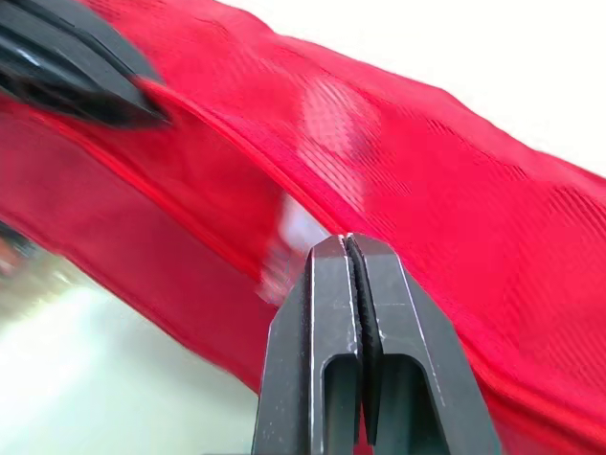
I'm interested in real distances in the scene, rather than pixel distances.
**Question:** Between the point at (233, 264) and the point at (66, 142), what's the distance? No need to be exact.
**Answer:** Looks like 3 inches.

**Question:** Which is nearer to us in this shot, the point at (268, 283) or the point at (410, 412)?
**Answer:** Going with the point at (410, 412).

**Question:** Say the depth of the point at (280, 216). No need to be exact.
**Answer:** About 5 inches.

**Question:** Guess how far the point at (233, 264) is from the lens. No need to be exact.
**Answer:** 5 inches or so.

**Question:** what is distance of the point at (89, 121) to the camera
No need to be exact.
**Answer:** Around 5 inches.

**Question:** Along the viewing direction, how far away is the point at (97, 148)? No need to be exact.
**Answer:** Looks like 5 inches.

